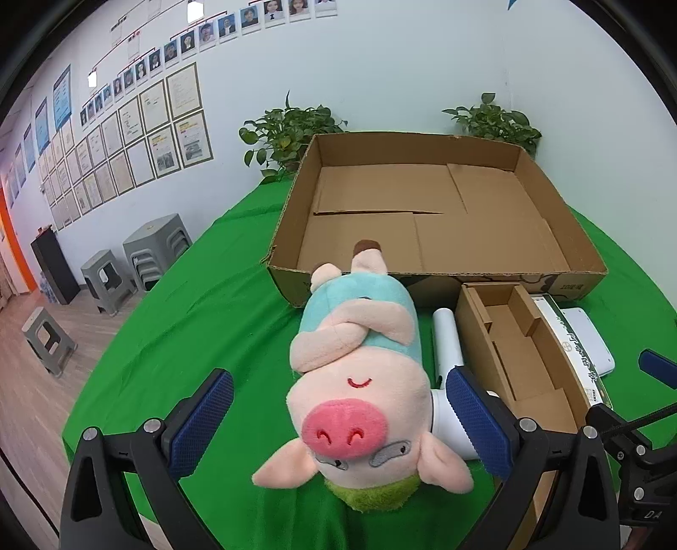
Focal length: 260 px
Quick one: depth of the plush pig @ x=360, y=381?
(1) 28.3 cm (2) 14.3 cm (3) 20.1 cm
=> (2) 14.3 cm
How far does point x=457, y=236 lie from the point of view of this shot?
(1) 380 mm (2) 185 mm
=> (1) 380 mm
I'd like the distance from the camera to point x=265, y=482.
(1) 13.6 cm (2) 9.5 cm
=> (1) 13.6 cm
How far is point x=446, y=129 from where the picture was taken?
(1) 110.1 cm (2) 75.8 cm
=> (1) 110.1 cm
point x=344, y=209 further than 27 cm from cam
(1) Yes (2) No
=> (1) Yes
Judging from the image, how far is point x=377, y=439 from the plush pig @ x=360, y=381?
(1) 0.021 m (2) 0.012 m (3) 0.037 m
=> (3) 0.037 m
